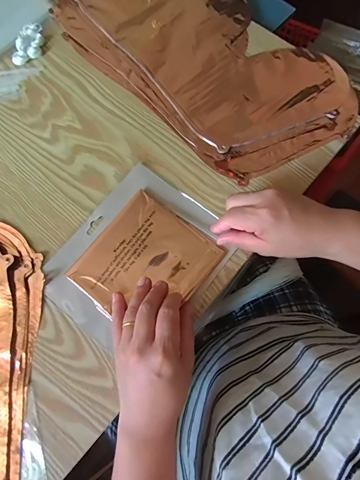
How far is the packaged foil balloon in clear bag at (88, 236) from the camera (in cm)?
33.8
